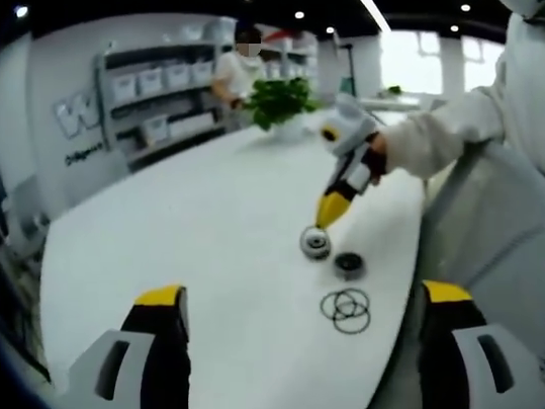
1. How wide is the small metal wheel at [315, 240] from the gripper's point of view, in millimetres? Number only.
48
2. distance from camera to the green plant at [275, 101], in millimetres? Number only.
872
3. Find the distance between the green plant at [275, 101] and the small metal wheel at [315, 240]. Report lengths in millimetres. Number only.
720
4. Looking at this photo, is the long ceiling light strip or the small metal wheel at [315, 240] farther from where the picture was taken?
long ceiling light strip
